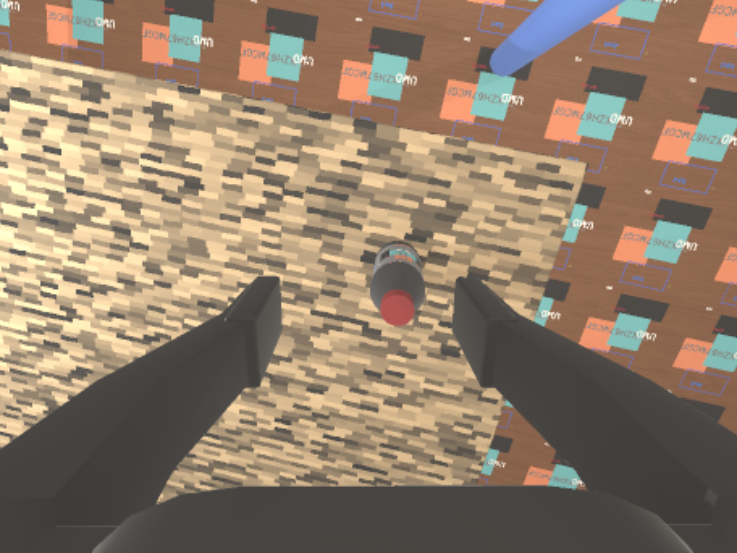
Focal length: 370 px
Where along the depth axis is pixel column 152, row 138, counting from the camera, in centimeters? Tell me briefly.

Around 45.4 centimeters.

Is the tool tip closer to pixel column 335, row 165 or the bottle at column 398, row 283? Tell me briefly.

Pretty sure it's the bottle at column 398, row 283.

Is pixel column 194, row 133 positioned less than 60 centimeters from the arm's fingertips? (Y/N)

Y

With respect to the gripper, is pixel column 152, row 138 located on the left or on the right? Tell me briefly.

left

